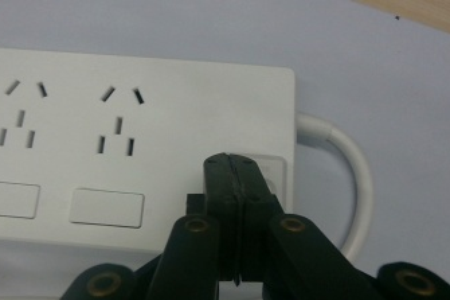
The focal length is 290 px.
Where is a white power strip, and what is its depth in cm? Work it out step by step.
Position in the image: (69, 139)
Endpoints: (97, 245), (110, 57)
Apparent size = √((110 − 97)² + (245 − 57)²) = 188 px
Real size ≈ 8.3 cm
Depth = focal length × real size / apparent size = 290 × 8.3 / 188 = 12.8 cm
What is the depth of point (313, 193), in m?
0.142
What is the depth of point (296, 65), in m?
0.156
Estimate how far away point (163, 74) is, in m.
0.132
